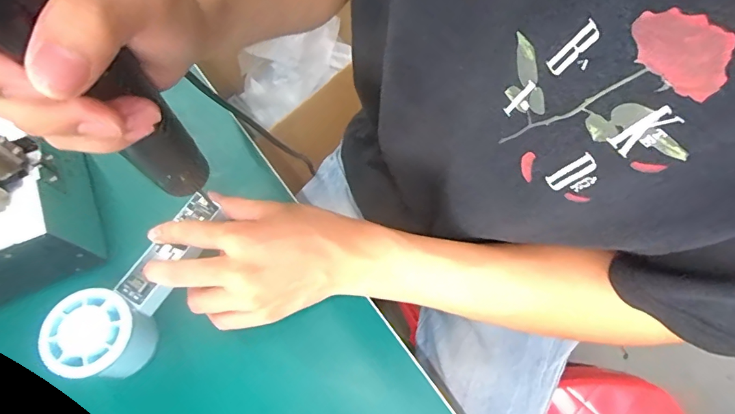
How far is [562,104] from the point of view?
0.21 meters

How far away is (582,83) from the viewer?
19.7cm

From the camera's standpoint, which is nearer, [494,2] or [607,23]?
[607,23]

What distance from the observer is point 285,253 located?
1.012 ft

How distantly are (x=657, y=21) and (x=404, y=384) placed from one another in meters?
0.28

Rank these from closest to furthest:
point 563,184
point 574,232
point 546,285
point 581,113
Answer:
point 581,113 → point 563,184 → point 574,232 → point 546,285

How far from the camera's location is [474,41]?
0.24 meters

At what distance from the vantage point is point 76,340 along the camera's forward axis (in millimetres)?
294

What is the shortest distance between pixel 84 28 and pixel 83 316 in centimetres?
23.3

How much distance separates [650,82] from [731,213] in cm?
7.7

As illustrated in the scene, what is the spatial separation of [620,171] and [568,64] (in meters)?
0.06

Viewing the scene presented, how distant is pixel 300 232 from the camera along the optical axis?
1.037 ft

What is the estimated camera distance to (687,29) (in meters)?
0.16

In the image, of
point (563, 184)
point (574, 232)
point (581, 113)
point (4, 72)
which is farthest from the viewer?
point (574, 232)

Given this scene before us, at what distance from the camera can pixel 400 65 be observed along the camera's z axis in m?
0.31

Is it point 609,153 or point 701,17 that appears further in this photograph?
point 609,153

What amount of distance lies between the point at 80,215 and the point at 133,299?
8.9cm

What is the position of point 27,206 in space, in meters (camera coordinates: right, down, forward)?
(-0.246, -0.001, 0.320)

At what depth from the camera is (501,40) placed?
226 millimetres

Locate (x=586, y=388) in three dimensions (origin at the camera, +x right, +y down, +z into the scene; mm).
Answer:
(303, 251, 612)

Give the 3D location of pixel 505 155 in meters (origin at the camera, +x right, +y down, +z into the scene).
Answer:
(0.084, -0.032, 0.270)

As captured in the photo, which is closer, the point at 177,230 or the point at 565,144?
the point at 565,144

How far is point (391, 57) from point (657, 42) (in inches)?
7.05
